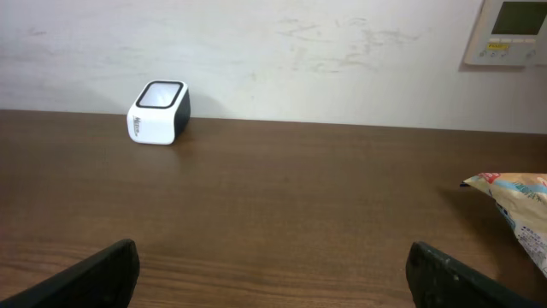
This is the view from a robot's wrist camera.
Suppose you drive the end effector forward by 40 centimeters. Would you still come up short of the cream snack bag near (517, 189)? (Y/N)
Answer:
N
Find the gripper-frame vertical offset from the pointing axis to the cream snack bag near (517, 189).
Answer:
9.1 centimeters down
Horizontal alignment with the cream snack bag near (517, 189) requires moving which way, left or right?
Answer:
right
